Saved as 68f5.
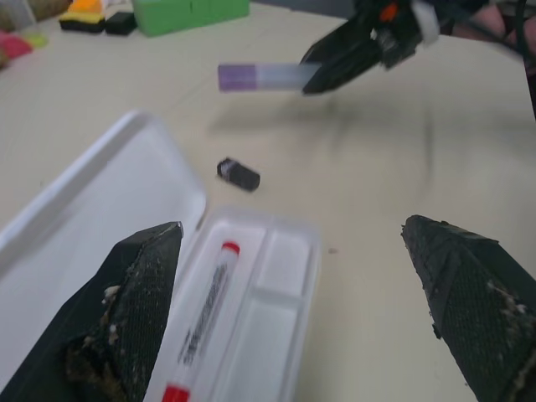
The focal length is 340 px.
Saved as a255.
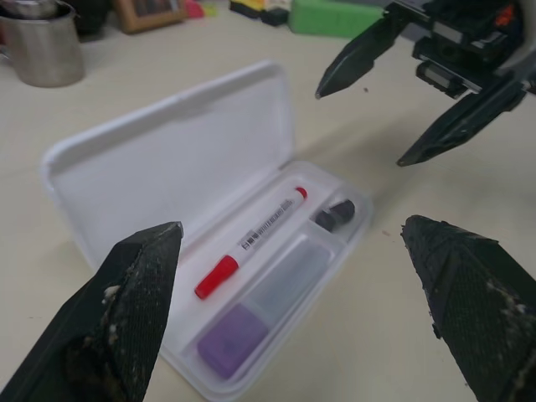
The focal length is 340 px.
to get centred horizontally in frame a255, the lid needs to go right.
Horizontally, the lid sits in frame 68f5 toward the left.
